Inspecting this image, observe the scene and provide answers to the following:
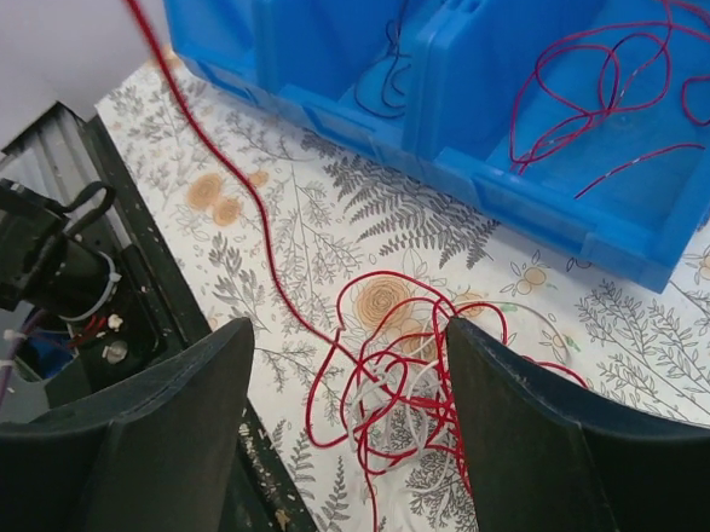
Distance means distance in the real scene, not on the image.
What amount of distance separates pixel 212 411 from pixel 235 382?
0.021 m

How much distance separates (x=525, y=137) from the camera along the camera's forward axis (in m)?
0.335

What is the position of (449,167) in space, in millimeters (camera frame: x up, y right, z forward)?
(59, 56, 284)

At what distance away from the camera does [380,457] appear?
0.279 m

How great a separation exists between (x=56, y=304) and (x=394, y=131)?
11.65 inches

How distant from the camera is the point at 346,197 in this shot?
374mm

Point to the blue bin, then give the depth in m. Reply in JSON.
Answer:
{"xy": [498, 178], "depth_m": 0.268}

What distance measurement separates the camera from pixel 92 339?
39.9 cm

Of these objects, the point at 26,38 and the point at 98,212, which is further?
the point at 26,38

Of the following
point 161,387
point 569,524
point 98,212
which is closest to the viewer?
point 569,524

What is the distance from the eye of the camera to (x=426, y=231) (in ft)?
1.100

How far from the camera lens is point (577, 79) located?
34.2 centimetres

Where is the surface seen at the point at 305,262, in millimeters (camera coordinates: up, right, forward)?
(2, -37, 360)

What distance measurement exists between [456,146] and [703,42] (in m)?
0.190

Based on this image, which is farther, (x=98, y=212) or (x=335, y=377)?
(x=98, y=212)

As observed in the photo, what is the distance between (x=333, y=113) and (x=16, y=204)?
0.732 feet

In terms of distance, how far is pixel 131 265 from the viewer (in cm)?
43.1

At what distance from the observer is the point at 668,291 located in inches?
10.40
